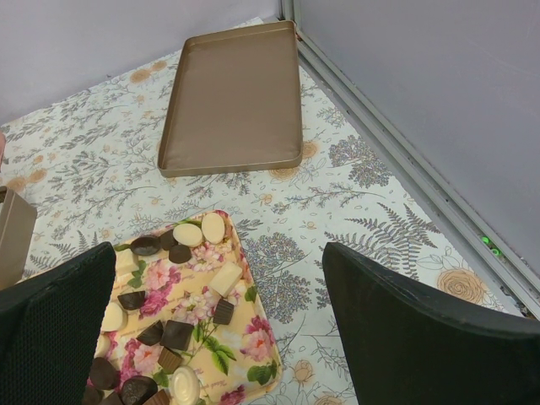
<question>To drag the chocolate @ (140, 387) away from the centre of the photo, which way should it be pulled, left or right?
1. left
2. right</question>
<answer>1</answer>
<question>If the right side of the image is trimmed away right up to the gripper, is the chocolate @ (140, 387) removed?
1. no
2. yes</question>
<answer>1</answer>
